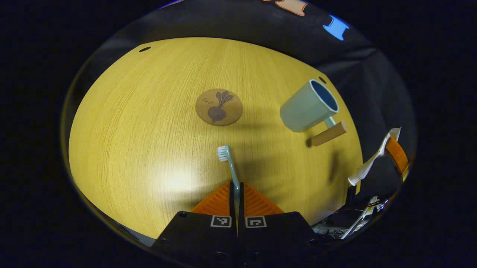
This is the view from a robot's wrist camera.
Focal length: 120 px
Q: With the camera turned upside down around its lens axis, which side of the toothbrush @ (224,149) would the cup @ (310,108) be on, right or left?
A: left
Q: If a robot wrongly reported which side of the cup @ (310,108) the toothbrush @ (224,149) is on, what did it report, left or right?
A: right
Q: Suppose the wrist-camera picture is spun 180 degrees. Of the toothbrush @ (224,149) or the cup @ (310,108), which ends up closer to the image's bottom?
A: the cup
